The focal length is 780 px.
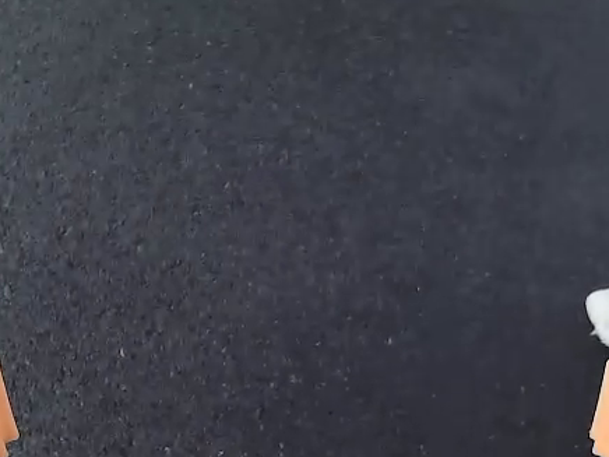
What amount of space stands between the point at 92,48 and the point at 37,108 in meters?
0.03

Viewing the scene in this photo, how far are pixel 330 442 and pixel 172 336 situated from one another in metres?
0.05

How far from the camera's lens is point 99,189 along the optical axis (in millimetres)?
217

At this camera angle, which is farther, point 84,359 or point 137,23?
point 137,23

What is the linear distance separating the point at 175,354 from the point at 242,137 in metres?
0.07

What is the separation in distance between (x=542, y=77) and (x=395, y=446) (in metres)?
0.14

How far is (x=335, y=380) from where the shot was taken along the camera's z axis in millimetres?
200

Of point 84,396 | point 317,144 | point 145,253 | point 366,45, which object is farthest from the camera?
point 366,45

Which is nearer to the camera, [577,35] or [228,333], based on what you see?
[228,333]

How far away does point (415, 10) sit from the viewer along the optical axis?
265 millimetres

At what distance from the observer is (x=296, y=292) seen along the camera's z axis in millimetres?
210

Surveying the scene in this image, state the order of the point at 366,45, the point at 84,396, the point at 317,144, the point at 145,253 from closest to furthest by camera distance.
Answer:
the point at 84,396
the point at 145,253
the point at 317,144
the point at 366,45

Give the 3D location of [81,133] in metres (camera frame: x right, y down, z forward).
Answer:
(-0.068, -0.029, 0.225)

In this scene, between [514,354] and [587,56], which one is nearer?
[514,354]

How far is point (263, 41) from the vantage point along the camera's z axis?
0.25m

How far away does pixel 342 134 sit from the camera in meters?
0.24

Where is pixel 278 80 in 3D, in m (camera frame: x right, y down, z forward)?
(-0.008, -0.047, 0.243)

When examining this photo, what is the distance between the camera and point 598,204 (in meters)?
0.24

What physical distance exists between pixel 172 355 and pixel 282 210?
5.3cm

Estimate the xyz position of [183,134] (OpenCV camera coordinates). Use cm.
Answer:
(-3.6, -2.8, 22.9)

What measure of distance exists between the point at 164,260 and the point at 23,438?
0.06 m

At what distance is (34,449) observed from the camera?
181 millimetres

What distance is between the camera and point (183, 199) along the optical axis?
0.22m
